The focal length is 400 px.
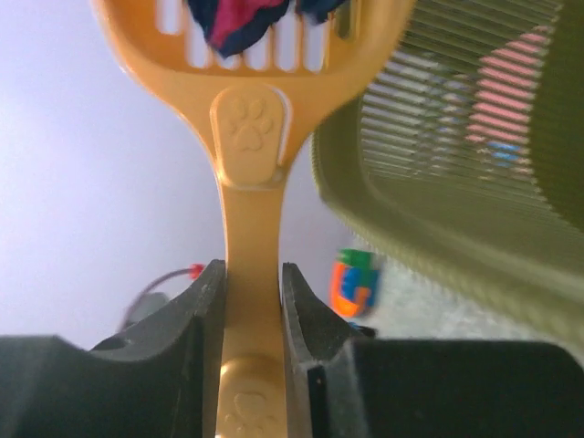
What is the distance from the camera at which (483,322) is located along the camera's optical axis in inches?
18.67

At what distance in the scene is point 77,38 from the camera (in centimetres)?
69.5

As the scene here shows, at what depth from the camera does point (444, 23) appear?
0.192 meters

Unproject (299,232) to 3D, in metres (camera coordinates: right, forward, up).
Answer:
(0.016, 0.889, -0.030)

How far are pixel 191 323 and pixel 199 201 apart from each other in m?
0.759

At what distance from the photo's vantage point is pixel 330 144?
0.181 meters

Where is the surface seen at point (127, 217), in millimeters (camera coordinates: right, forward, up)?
(-345, 808, 3)

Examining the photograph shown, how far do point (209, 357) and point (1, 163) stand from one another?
85.2cm

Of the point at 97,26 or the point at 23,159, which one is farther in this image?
the point at 23,159

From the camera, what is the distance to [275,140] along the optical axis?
4.37 inches

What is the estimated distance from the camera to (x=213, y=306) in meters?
0.107

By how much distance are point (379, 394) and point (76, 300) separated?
37.85 inches

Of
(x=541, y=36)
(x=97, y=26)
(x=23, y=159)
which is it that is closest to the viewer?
(x=541, y=36)

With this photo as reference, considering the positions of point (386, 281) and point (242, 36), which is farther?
point (386, 281)

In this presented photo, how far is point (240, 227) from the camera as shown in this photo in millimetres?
121

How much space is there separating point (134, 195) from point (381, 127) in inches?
27.80

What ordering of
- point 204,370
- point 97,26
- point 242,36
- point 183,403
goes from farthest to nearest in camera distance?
point 97,26, point 242,36, point 204,370, point 183,403

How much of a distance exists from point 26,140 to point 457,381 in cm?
89.3

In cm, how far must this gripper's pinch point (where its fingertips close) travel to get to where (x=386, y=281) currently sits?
58.9

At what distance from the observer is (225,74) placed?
0.379 ft

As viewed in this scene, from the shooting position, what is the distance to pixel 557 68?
0.197 m

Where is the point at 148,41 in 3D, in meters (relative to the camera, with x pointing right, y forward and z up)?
(-0.043, 0.115, 0.053)

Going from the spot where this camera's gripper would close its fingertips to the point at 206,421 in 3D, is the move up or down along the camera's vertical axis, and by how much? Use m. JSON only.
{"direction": "down", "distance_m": 0.034}

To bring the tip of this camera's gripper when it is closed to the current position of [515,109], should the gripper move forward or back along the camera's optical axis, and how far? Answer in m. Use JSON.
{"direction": "forward", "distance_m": 0.050}

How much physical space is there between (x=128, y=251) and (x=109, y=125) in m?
0.264

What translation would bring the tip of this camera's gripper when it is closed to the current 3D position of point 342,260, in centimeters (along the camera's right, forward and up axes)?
(10.7, 59.9, -6.0)
